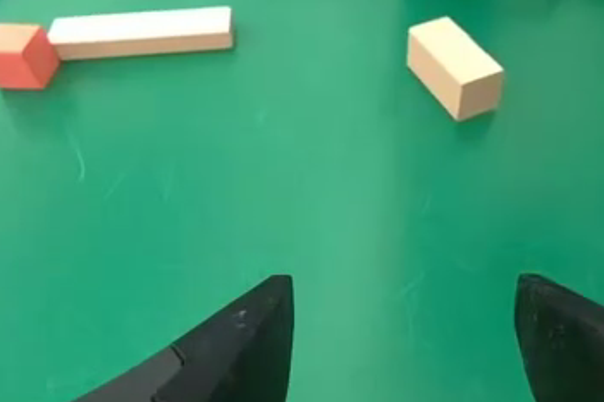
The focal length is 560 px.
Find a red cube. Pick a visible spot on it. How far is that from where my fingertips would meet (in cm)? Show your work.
Where the fingertips would meet: at (405, 310), depth ≈ 11.0 cm
Red cube: at (16, 54), depth ≈ 33.3 cm
Ahead = object depth - fingertip depth = 33.3 - 11.0 = 22.3 cm
Right of the fingertips ≈ -21.4 cm
Down from the fingertips ≈ -11.5 cm
Straight-line distance = √(ahead² + right² + down²) = √(22.3² + (-21.4)² + (-11.5)²) = 33.0 cm
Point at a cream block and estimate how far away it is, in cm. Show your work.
Location: (455, 67)
Edge pixels: (417, 24), (493, 111)
Size in pixels = √((493 - 417)² + (111 - 24)²) = 116 px
Real size ≈ 7.1 cm
Depth = focal length × real size / size in pixels = 560 × 7.1 / 116 = 34.3 cm
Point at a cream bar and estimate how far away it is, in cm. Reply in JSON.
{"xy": [140, 31], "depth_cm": 36.7}
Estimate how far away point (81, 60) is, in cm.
37.1
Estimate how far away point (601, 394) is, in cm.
7.6
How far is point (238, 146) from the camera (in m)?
0.319
